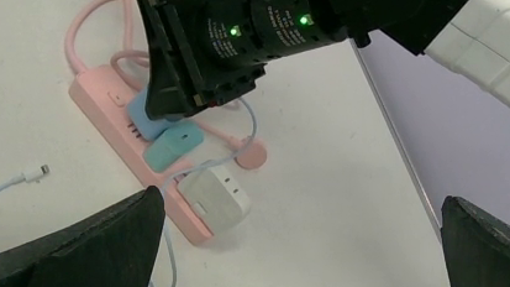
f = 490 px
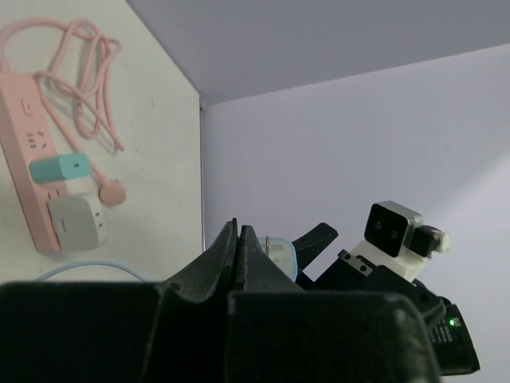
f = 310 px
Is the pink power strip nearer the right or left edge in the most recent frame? Left
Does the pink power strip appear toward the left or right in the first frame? Left
